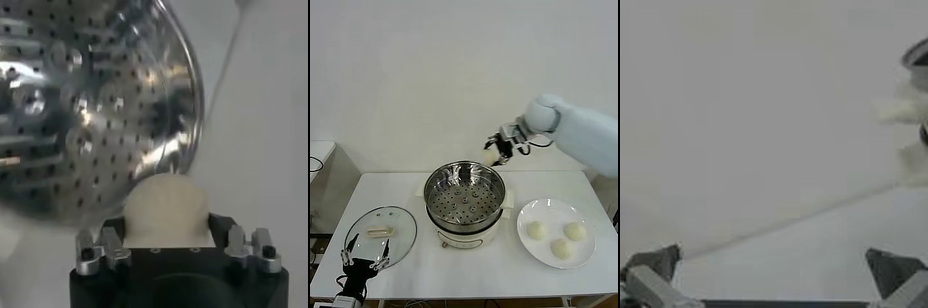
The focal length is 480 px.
How much farther away does the surface at [875, 44] sit than the surface at [776, 289]?
About 96 millimeters

What's the distance between the surface at [818, 29] and the surface at [875, 44]?
About 82 millimeters

How far is the surface at [799, 126] from the surface at [911, 195]?
About 181 millimeters

What distance is there between the surface at [876, 240] and the surface at [687, 12]?
About 389 millimeters

